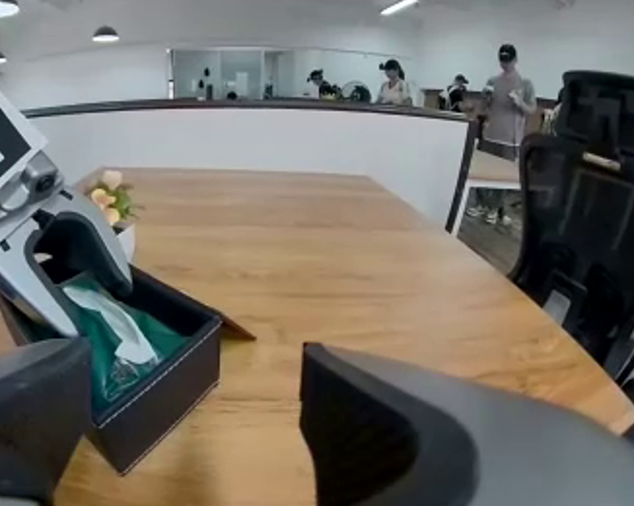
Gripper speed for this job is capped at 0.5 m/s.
Operator: Say which is more distant from the camera: the point at (107, 397) or the point at (360, 26).
Robot: the point at (360, 26)
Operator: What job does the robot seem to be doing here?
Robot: Handling a tissue pack at a box
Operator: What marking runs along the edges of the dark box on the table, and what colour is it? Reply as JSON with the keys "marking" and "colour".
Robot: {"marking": "stitching", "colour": "white"}
Operator: Find the distance between the point at (203, 380) and the camera. (Unit: cm)
Robot: 24.3 centimeters
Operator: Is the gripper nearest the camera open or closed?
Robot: The gripper is open, with a wide gap between its fingers.
Operator: Please verify whether the lens is less than 270 centimeters from the point at (127, 94). Write 1 for yes and 0 for no.
Robot: 0
Operator: What is the distance between the camera and the open black box seen at (158, 407) in cm?
Robot: 18.7 centimeters
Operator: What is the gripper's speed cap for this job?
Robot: 0.5 m/s
